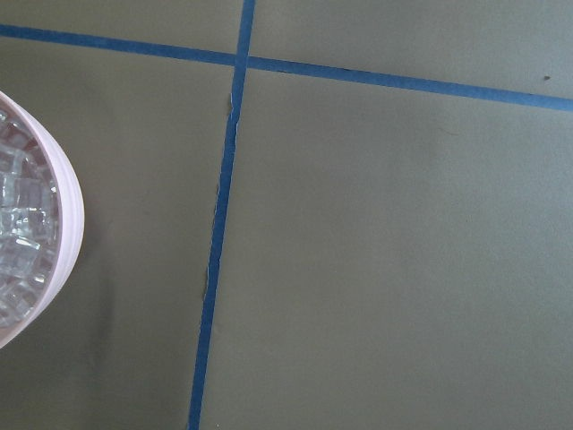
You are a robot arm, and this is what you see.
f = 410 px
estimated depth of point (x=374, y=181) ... 14.0 inches
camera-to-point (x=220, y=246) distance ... 14.0 inches
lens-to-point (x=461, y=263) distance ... 14.1 inches
